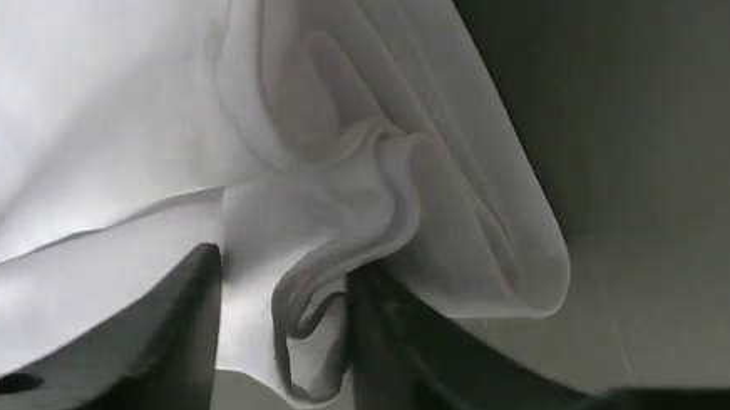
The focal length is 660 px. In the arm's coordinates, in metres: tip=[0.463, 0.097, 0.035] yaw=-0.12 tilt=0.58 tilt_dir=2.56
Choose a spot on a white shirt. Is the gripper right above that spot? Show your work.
White shirt: pixel (317, 261)
Spot straight below the gripper: (283, 253)
Gap right in the picture ≈ 0.014 m
Gap up in the picture ≈ 0.015 m
Picture right, in the arm's axes = (cos(yaw), sin(yaw)) = (cos(-0.12), sin(-0.12)) = (0.993, -0.120)
Picture up, in the arm's axes = (-sin(yaw), cos(yaw)) = (0.120, 0.993)
Move = gap right × picture right + gap up × picture up = 0.014 × (0.993, -0.120) + 0.015 × (0.120, 0.993) = (0.016, 0.013) m
Target = tip + move = (0.463, 0.097) + (0.016, 0.013) = (0.479, 0.110) m
Length of the move = √(0.016² + 0.013²) = 0.021 m
Lined up (within 0.02 m)? 0.021 ≥ 0.02, so no
